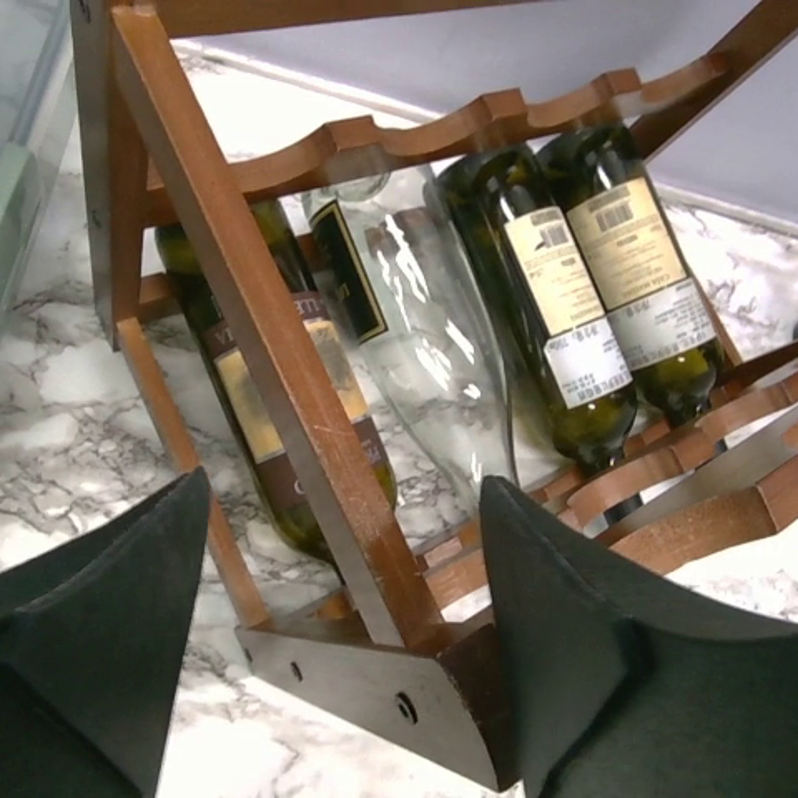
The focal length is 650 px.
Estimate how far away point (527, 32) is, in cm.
46.7
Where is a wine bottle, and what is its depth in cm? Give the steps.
Position in the image: (409, 298)
Edge pixels: (366, 360), (484, 314)
Size in the image = √((484 - 366)² + (360 - 314)²) = 127 px
True size ≈ 7.5 cm
Distance = focal length × true size / size in the image = 650 × 7.5 / 127 = 38.4 cm
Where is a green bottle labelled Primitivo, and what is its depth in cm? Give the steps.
Position in the image: (539, 290)
Edge pixels: (507, 325), (592, 289)
Size in the image = √((592 - 507)² + (325 - 289)²) = 92 px
True size ≈ 5.9 cm
Distance = focal length × true size / size in the image = 650 × 5.9 / 92 = 41.7 cm
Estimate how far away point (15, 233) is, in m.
0.266
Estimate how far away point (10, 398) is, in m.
0.360
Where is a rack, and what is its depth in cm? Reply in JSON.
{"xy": [369, 652], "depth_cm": 16.2}
